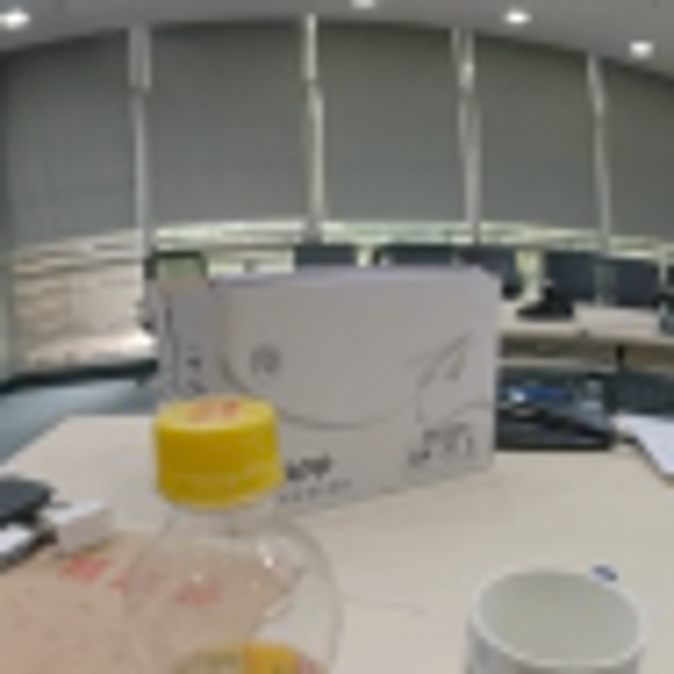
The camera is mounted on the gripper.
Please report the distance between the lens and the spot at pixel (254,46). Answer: Depth: 4.91m.
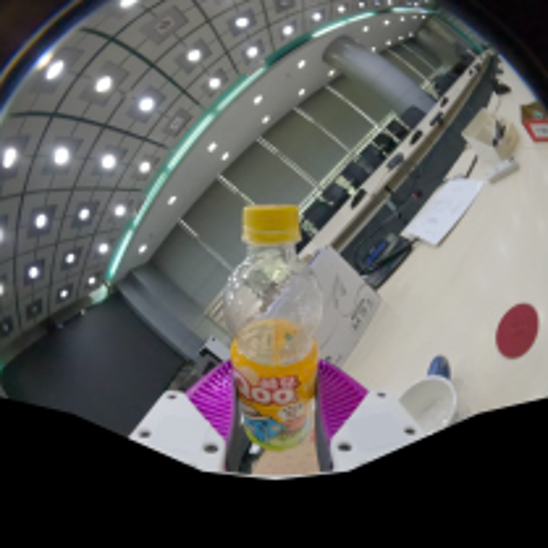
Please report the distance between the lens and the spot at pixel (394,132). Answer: Depth: 4.58m.
